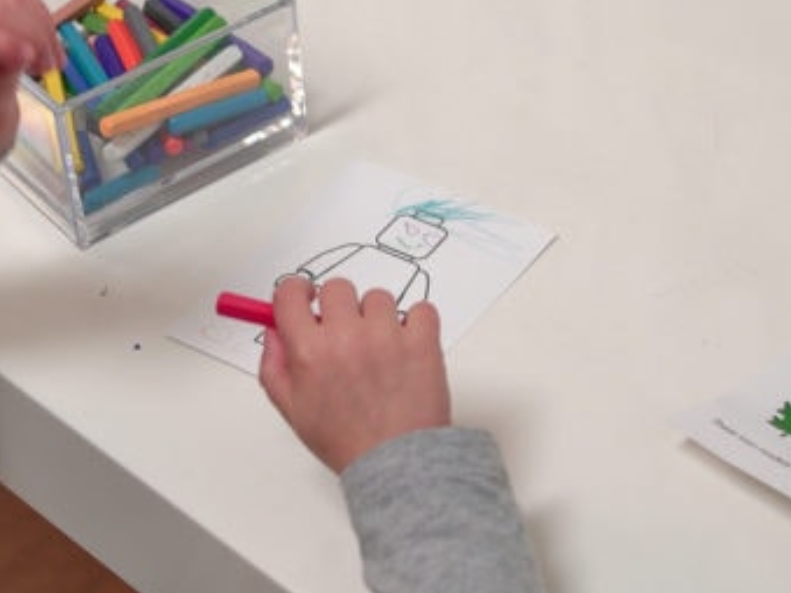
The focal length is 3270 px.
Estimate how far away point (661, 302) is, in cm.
132.8
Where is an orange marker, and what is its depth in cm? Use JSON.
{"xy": [176, 103], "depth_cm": 139.3}
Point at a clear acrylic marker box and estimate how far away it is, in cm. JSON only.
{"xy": [141, 64], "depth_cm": 141.4}
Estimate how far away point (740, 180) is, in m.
1.383
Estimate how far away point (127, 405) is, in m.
1.303
